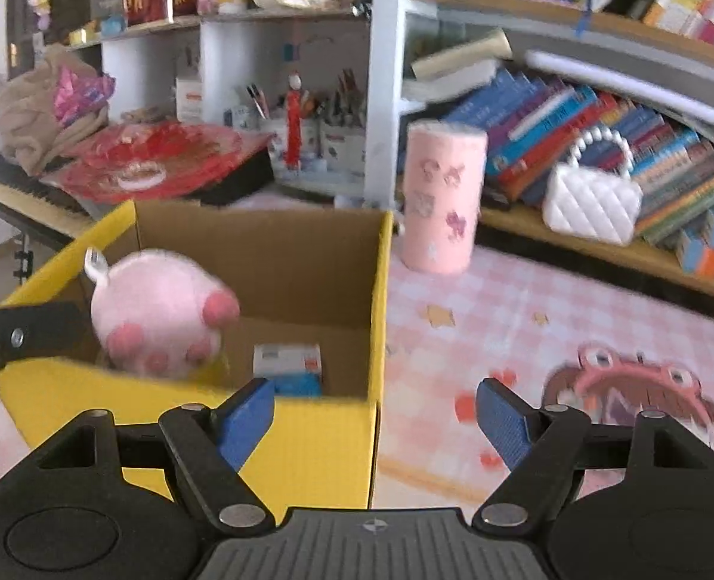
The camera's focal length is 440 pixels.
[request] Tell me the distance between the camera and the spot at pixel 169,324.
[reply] Seen from the camera, the spot at pixel 169,324 lies at a depth of 22.9 cm.
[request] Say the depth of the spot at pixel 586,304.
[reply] In camera coordinates, the spot at pixel 586,304 has a depth of 46.5 cm.
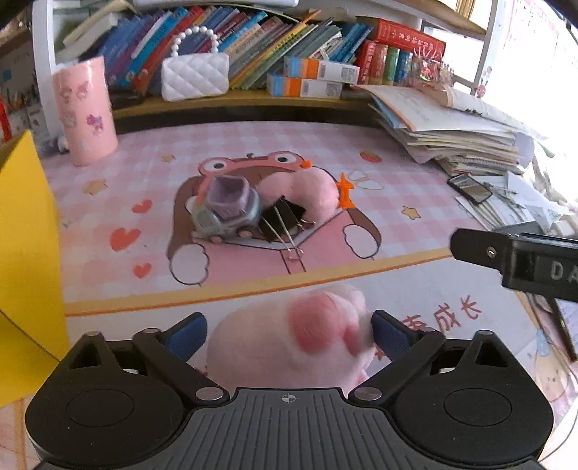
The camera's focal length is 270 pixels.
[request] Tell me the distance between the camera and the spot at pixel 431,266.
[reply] Seen from the camera, the spot at pixel 431,266 lies at a depth of 24.7 cm.
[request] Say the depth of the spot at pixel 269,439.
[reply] In camera coordinates, the spot at pixel 269,439 has a depth of 4.5 cm.
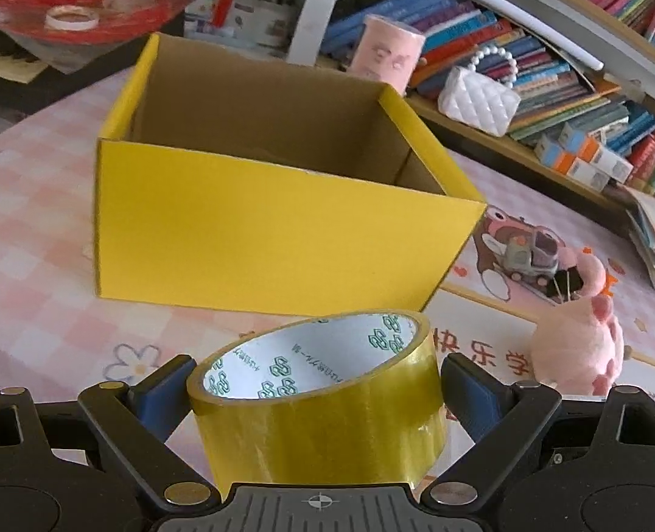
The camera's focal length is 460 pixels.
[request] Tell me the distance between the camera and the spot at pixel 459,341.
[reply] Seen from the camera, the spot at pixel 459,341 lies at a depth of 36.0 cm.
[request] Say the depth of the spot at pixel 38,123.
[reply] In camera coordinates, the spot at pixel 38,123 has a depth of 39.0 cm.
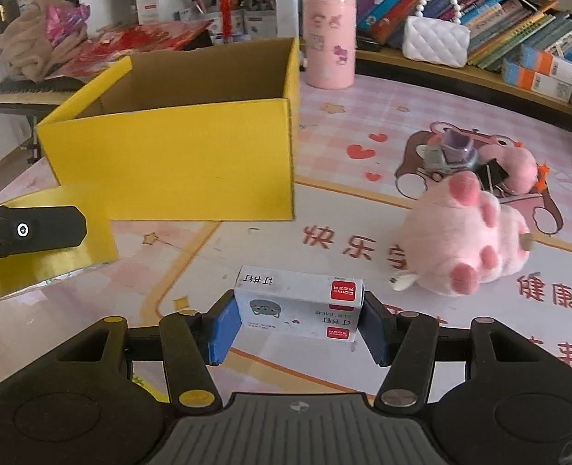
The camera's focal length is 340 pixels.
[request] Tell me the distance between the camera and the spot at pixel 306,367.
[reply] Seen from the camera, the spot at pixel 306,367 lies at a depth of 21.6 cm.
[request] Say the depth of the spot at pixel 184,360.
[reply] In camera coordinates, the spot at pixel 184,360 has a depth of 7.2 cm.
